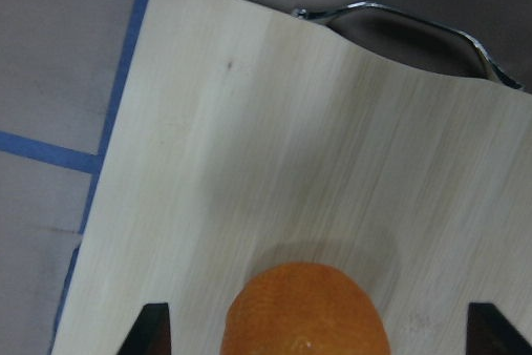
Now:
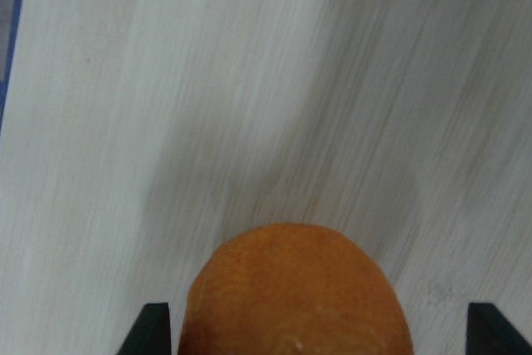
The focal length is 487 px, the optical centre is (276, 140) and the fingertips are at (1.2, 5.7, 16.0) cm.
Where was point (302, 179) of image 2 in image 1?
[312, 229]
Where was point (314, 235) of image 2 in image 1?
[320, 270]
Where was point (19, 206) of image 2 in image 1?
[102, 246]
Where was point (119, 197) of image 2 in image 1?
[176, 242]
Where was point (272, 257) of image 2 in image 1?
[290, 285]
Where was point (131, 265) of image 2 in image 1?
[182, 293]
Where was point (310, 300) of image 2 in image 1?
[316, 313]
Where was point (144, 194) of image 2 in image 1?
[194, 240]
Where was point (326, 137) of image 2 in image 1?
[330, 198]
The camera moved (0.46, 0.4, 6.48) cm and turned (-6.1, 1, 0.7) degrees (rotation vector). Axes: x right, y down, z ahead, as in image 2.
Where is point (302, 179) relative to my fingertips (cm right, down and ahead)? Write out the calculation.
Same point in image 1: (312, 229)
Lens distortion: small
Corrected for the turn = (312, 229) rotated by (6.1, -1, -0.7) degrees = (304, 176)
Shift in y = 176 - 179 = -3 px, too small to triangulate
Depth ≈ 17.8 cm
Right of the camera = (x - centre x) × depth / focal length = (302 - 276) × 17.8 / 487 = 1.0 cm
Down from the camera = (y - centre y) × depth / focal length = (179 - 140) × 17.8 / 487 = 1.4 cm
From the fingertips = (right, down, depth) - fingertips = (1.0, 1.4, 17.8) - (1.2, 5.7, 16.0) = (-0.2, -4.3, 1.8) cm
Between the fingers? no
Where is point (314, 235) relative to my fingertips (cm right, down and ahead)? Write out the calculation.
Same point in image 1: (320, 270)
Lens distortion: small
Corrected for the turn = (320, 270) rotated by (6.1, -1, -0.7) degrees = (312, 215)
Shift in y = 215 - 235 = -20 px
Pixels from centre = 215 - 140 = 75 px
Depth = (focal length × move down - pixels from centre × move ahead) / shift = (487 × 0.4 - 75 × 6.48) / (-20) = (194.8 - 486) / (-20) = -291.2 / (-20) = 14.6 cm
Right of the camera = (x - centre x) × depth / focal length = (314 - 276) × 14.6 / 487 = 1.1 cm
Down from the camera = (y - centre y) × depth / focal length = (235 - 140) × 14.6 / 487 = 2.8 cm
From the fingertips = (right, down, depth) - fingertips = (1.1, 2.8, 14.6) - (1.2, 5.7, 16.0) = (-0.1, -2.9, -1.4) cm
Between the fingers? no
